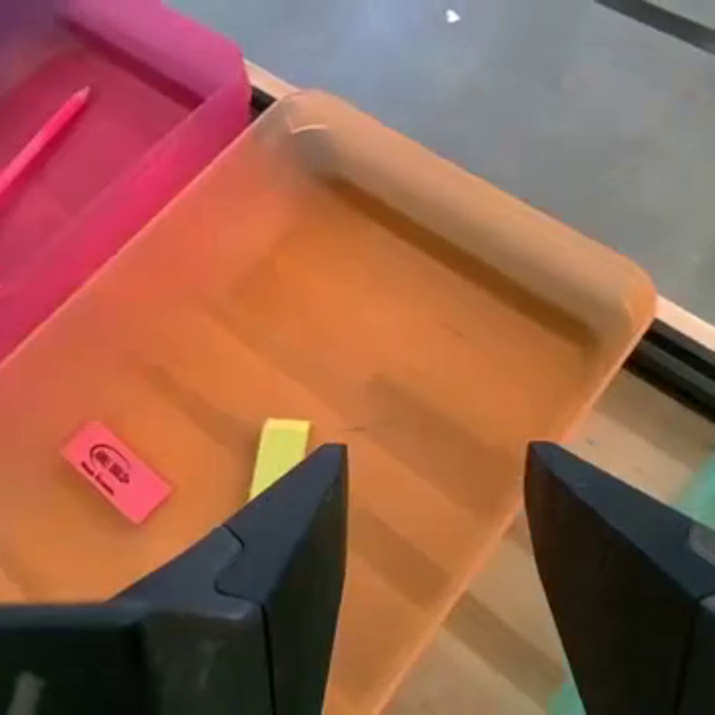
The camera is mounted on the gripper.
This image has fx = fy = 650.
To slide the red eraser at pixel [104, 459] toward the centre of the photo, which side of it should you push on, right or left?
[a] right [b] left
b
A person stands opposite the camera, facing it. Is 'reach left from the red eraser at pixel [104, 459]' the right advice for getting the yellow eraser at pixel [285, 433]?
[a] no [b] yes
b
